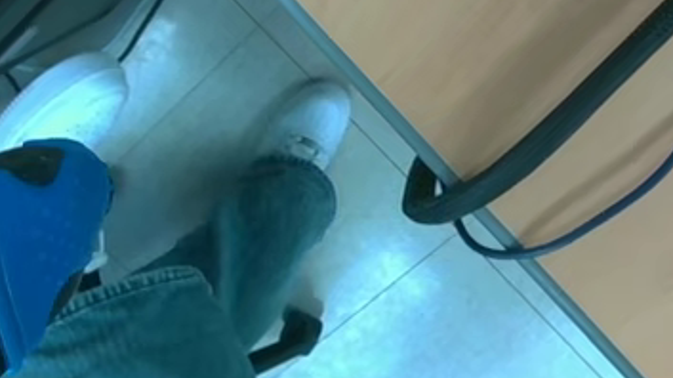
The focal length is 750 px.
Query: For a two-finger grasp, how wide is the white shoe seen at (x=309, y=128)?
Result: roughly 0.099 m
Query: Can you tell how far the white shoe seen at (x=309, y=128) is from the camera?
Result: roughly 1.065 m
